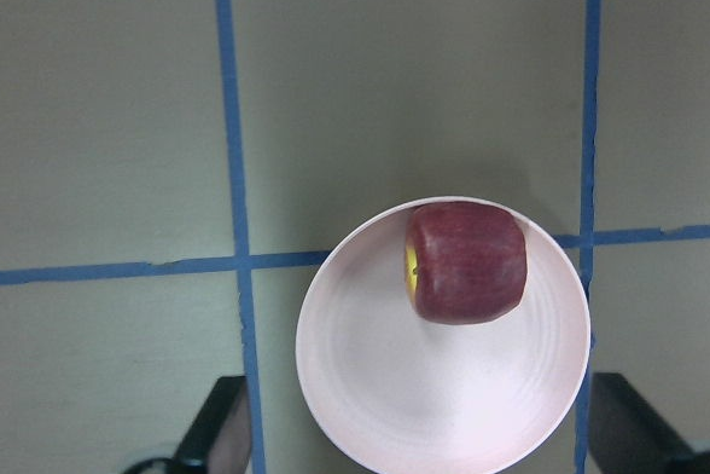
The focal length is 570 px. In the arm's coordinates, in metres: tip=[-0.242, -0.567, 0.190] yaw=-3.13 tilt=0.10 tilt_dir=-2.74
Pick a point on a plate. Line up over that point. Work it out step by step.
Plate: pixel (432, 404)
Where the gripper would land: (370, 254)
Gap right in the image ≈ 0.044 m
Gap up in the image ≈ -0.113 m
Image right, in the arm's axes = (cos(yaw), sin(yaw)) = (cos(-3.13), sin(-3.13)) = (-1.000, -0.012)
Image up, in the arm's axes = (-sin(yaw), cos(yaw)) = (0.012, -1.000)
Move = gap right × image right + gap up × image up = 0.044 × (-1.000, -0.012) + (-0.113) × (0.012, -1.000) = (-0.045, 0.112) m
Target = tip + move = (-0.242, -0.567) + (-0.045, 0.112) = (-0.287, -0.455) m
Distance to move = √((-0.045)² + 0.112²) = 0.121 m
Lined up to begin with (within 0.02 m)? 0.121 ≥ 0.02, so no
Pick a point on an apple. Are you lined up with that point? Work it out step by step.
Apple: pixel (465, 247)
Where the gripper would land: (370, 254)
Gap right in the image ≈ 0.050 m
Gap up in the image ≈ 0.013 m
Image right, in the arm's axes = (cos(yaw), sin(yaw)) = (cos(-3.13), sin(-3.13)) = (-1.000, -0.012)
Image up, in the arm's axes = (-sin(yaw), cos(yaw)) = (0.012, -1.000)
Move = gap right × image right + gap up × image up = 0.050 × (-1.000, -0.012) + 0.013 × (0.012, -1.000) = (-0.050, -0.014) m
Target = tip + move = (-0.242, -0.567) + (-0.050, -0.014) = (-0.292, -0.581) m
Distance to move = √((-0.050)² + (-0.014)²) = 0.052 m
Lined up (within 0.02 m)? 0.052 ≥ 0.02, so no
